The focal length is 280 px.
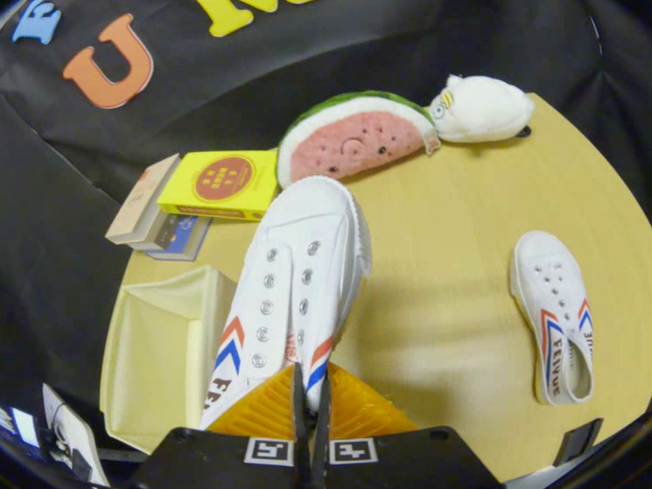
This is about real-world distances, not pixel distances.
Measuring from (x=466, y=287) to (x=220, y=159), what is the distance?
0.557 m

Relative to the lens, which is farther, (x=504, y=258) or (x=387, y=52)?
(x=387, y=52)

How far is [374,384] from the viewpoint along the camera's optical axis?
0.962ft

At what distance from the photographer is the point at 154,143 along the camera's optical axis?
0.714 meters

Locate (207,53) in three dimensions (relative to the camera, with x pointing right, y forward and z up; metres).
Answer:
(-0.293, 0.499, 0.545)

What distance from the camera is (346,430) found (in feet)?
0.259

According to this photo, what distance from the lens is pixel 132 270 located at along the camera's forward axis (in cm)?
66.3

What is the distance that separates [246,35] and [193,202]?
480 mm

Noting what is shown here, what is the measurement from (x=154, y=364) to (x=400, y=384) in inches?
13.63

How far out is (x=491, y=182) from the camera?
394mm

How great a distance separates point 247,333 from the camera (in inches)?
5.86

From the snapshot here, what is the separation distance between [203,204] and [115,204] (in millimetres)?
723

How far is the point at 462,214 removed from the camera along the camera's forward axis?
0.387m

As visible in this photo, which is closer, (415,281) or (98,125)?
(415,281)

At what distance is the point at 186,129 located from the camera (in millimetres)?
687

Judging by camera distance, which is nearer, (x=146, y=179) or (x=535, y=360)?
(x=535, y=360)

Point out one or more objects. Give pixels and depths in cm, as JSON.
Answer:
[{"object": "pale wooden table", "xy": [452, 269], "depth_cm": 34.5}, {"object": "watermelon-slice plush", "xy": [354, 141], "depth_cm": 43.6}, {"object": "white plush toy", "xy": [483, 109], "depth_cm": 36.2}]

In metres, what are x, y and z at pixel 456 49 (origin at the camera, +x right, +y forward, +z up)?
(0.324, 0.465, 0.540)
